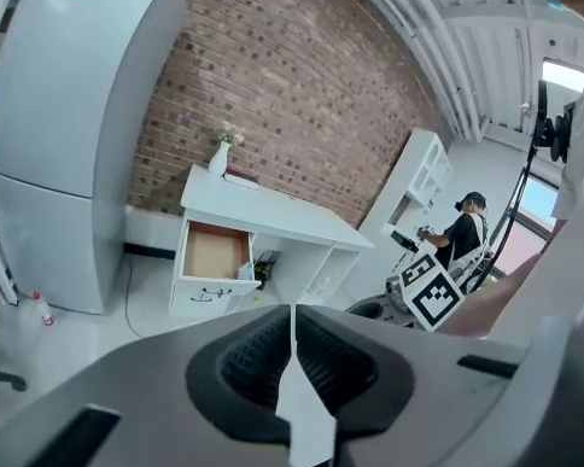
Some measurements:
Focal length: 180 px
depth of the spot at x=232, y=128 relative to the spot at x=204, y=281, how much more
1.1 ft.
Pick the farther one: the spot at x=457, y=139 or the spot at x=386, y=101.
The spot at x=457, y=139.
depth from camera for the spot at x=181, y=250
2.2 ft.
